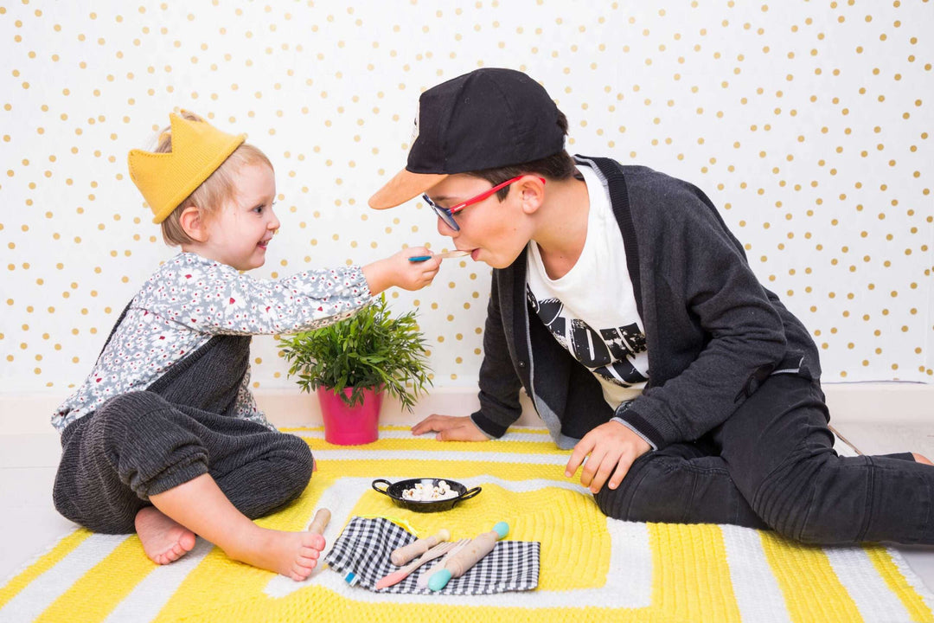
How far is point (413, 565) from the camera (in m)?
0.943
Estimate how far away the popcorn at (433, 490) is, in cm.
117.5
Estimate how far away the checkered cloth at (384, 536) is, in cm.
94.5
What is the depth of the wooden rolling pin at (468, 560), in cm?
93.7
